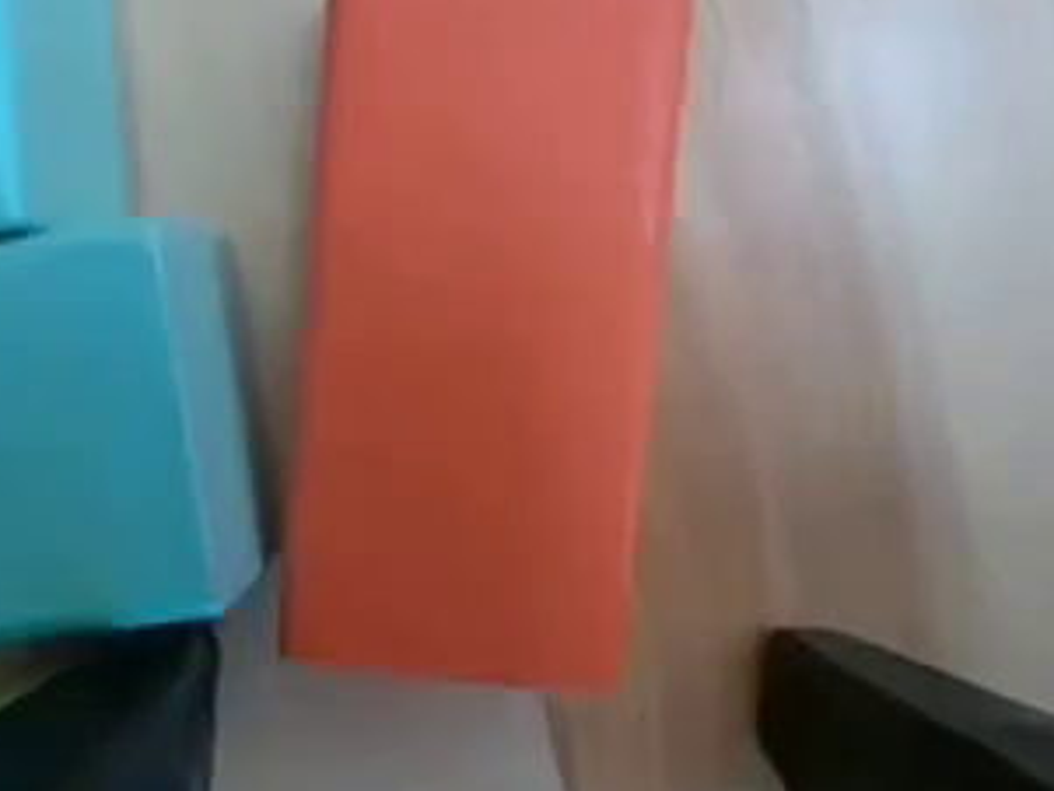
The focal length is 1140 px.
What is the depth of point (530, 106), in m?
0.084
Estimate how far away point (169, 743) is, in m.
0.089
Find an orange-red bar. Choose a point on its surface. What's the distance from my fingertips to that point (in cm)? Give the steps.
Where the fingertips would meet: at (517, 654), depth ≈ 10.9 cm
Orange-red bar: at (484, 316), depth ≈ 8.5 cm
Forward = object depth − fingertip depth = 8.5 − 10.9 = -2.4 cm
Right of the fingertips ≈ -0.5 cm
Down from the fingertips ≈ -2.9 cm
Straight-line distance = √(forward² + right² + down²) = √((-2.4)² + (-0.5)² + (-2.9)²) = 3.8 cm
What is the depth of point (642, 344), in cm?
8.5
